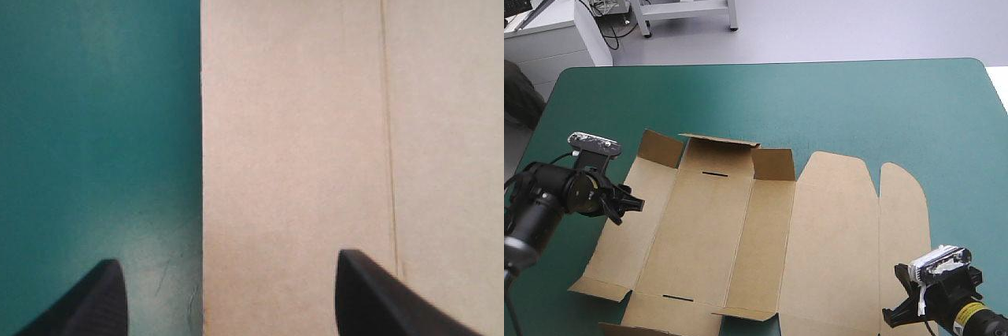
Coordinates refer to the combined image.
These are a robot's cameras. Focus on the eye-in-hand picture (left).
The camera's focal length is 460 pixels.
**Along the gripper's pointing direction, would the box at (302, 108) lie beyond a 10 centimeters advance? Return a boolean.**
true

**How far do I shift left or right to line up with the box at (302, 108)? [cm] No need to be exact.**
right 4 centimeters

